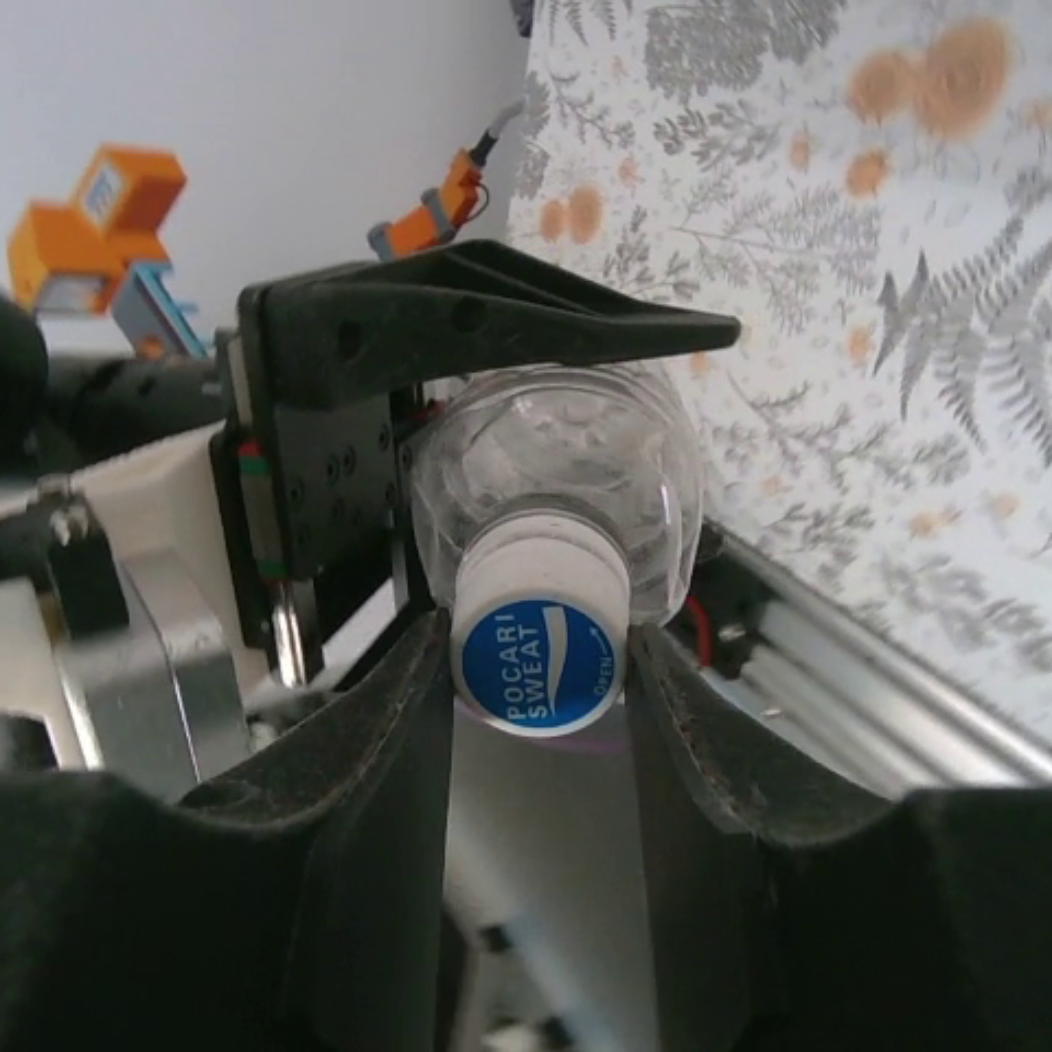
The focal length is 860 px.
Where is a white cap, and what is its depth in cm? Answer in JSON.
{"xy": [542, 592], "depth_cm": 13.5}
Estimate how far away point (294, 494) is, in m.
0.17
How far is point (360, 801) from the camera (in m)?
0.07
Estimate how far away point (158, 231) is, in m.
0.62
